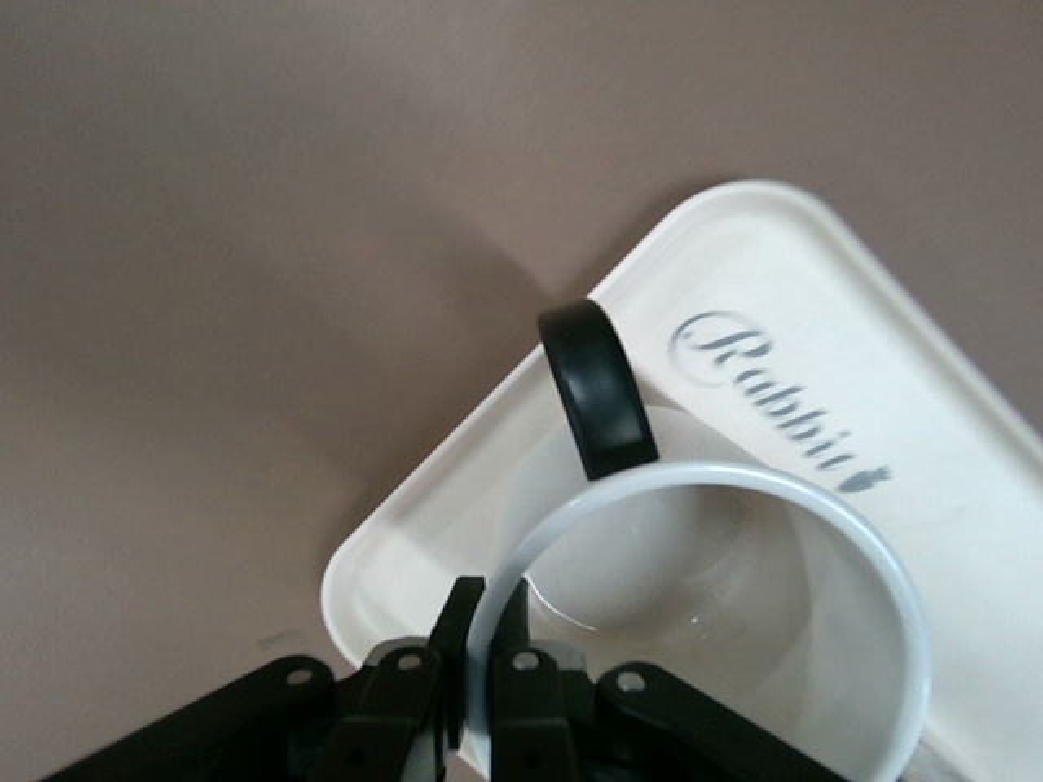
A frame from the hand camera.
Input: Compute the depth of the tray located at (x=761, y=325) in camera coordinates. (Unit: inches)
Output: Approximately 7.9 inches.
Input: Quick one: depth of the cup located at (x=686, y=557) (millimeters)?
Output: Approximately 206 millimeters.
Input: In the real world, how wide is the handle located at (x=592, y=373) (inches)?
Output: It's about 0.6 inches across.
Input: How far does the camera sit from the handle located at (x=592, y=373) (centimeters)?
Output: About 12.6 centimeters.
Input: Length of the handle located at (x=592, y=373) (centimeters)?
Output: My estimate is 3.6 centimeters.
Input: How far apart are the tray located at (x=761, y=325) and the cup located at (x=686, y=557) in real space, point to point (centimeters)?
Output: It comes to 7.9 centimeters.
